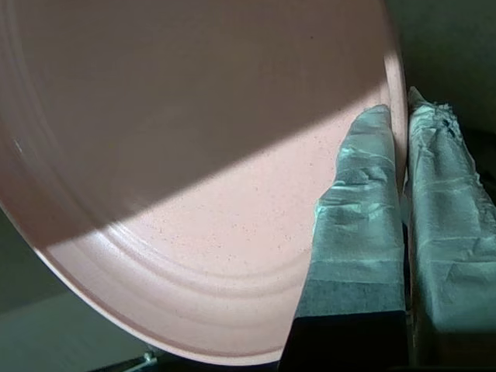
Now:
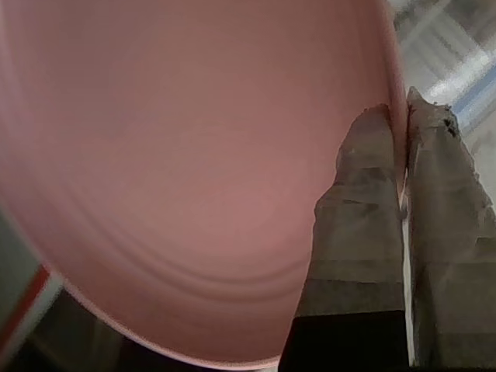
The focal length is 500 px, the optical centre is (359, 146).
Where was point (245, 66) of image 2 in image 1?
out of view
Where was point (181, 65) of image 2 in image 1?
out of view
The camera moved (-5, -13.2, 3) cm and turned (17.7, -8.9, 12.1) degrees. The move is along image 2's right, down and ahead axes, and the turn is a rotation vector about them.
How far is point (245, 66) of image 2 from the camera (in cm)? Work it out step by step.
Match in image 1: out of view, so can't triangulate
Depth ≈ 18.2 cm
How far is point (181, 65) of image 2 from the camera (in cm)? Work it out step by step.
Match in image 1: out of view, so can't triangulate
Depth ≈ 19.1 cm
